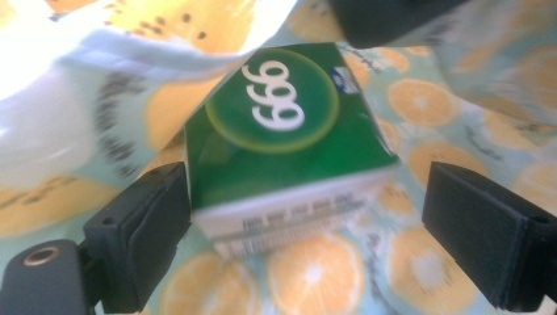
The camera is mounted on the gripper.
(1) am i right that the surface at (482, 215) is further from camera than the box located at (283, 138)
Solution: No.
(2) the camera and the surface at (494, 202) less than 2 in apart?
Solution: No.
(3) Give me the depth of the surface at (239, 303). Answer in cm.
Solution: Close to 14.3 cm.
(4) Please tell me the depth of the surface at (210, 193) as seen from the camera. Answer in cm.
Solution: Roughly 8.9 cm from the viewpoint.
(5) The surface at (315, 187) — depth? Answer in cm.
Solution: The surface at (315, 187) sits about 10.3 cm away.
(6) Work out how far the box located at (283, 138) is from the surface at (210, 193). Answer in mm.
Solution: It comes to 30 mm.
